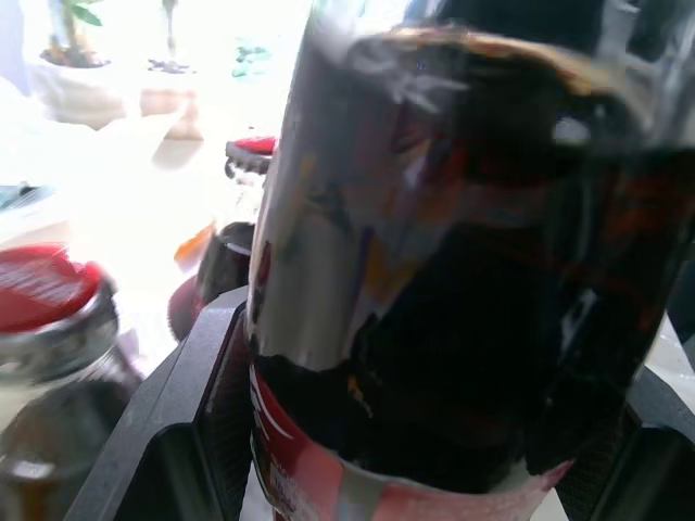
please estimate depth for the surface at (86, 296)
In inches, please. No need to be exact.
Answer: Depth: 3 inches.
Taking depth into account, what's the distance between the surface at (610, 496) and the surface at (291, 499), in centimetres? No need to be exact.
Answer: roughly 5 centimetres
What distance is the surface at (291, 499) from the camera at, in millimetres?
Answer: Estimated at 65 millimetres.
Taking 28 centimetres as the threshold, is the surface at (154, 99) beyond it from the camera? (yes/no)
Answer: Yes.
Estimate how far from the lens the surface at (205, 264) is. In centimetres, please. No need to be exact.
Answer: The depth is 17 centimetres.
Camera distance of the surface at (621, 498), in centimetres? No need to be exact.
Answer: Approximately 6 centimetres.
